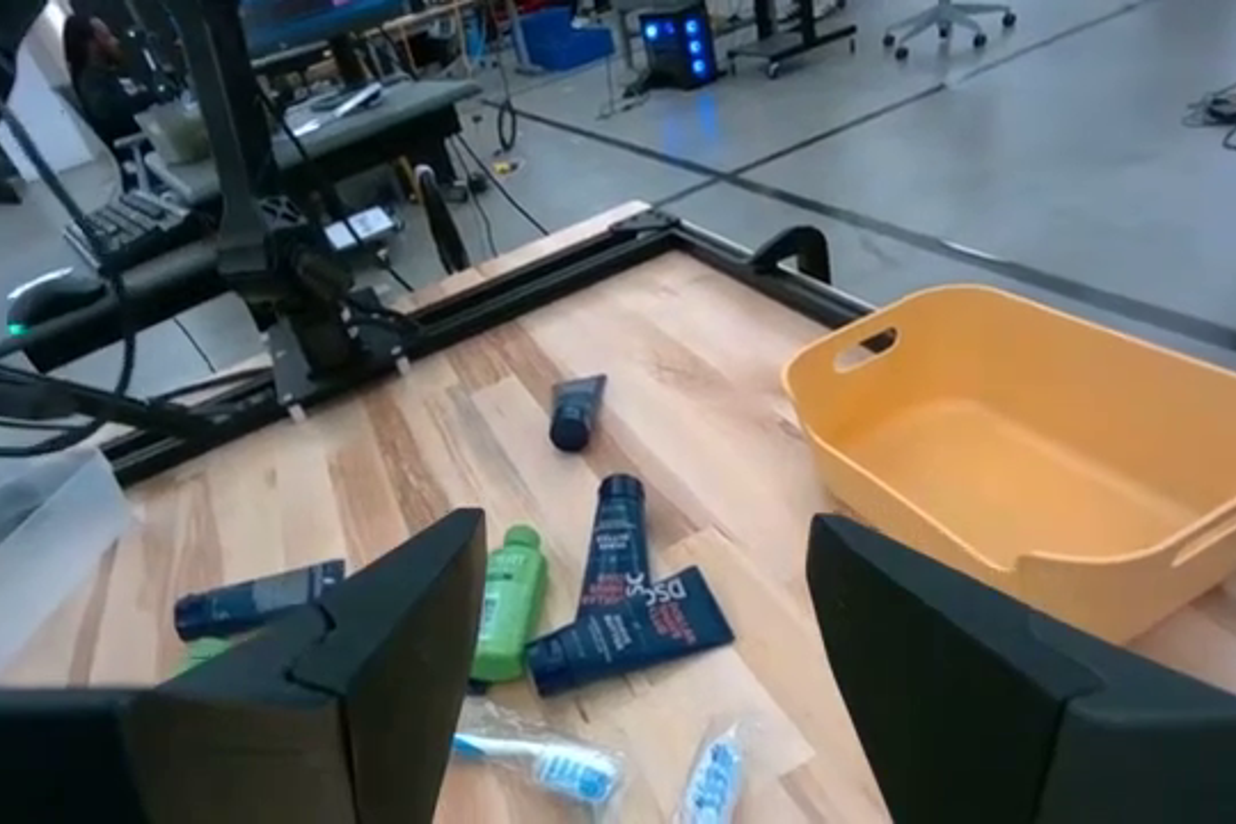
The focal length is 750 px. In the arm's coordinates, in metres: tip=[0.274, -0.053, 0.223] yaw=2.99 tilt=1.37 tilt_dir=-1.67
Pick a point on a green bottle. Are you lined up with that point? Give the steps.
Green bottle: at (509, 600)
Going straight down, the gripper lands: below the image
Error right in the image ≈ -0.106 m
Error up in the image ≈ 0.207 m
Image right, in the arm's axes = (cos(yaw), sin(yaw)) = (cos(2.99), sin(2.99)) = (-0.989, 0.151)
Image up, in the arm's axes = (-sin(yaw), cos(yaw)) = (-0.151, -0.989)
Move = error right · image right + error up · image up = -0.106 · (-0.989, 0.151) + 0.207 · (-0.151, -0.989) = (0.074, -0.221) m
Goal = tip + move = (0.274, -0.053) + (0.074, -0.221) = (0.348, -0.274) m
Length of the move = √(0.074² + (-0.221)²) = 0.233 m
Lined up (within 0.02 m)? 0.233 ≥ 0.02, so no
